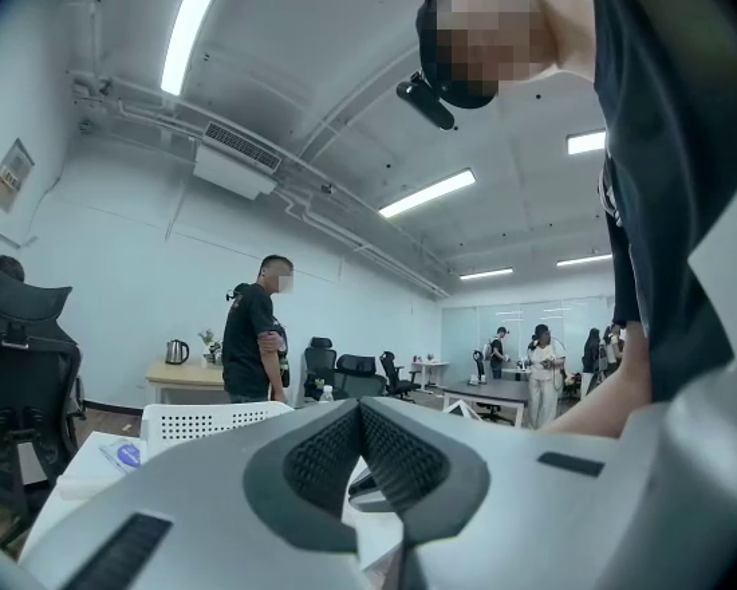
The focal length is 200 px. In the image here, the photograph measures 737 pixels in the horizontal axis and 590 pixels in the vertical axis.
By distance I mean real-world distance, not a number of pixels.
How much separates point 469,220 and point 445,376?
4098mm

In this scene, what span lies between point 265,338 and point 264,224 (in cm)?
243.0

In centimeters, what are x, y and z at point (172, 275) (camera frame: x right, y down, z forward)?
(-232.6, -24.2, 179.7)

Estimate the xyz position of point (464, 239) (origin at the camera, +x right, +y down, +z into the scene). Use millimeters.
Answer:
(2378, -1380, 4679)

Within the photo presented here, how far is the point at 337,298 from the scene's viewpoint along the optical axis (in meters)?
3.631

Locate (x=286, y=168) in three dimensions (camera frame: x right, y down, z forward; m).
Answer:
(-1.129, -1.775, 2.415)

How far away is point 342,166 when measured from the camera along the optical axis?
2.809m

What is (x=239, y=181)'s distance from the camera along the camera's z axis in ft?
6.742

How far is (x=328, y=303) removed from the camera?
3.485 meters

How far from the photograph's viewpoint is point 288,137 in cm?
207.3

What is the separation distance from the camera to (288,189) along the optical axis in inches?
94.46

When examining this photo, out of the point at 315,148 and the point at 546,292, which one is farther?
the point at 546,292

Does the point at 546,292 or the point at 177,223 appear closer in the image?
the point at 177,223

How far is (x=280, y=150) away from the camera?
70.39 inches

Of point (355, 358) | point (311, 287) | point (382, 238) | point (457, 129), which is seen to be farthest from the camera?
point (382, 238)

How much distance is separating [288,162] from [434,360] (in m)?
5.768

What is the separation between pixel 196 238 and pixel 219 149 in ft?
3.694

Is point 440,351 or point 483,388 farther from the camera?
point 440,351

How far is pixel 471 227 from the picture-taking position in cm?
417.3

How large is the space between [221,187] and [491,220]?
494.8cm

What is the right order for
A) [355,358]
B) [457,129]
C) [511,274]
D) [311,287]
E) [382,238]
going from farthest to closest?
[511,274] → [382,238] → [311,287] → [457,129] → [355,358]

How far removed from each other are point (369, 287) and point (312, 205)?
6.608 ft

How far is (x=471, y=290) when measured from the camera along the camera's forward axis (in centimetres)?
571.9
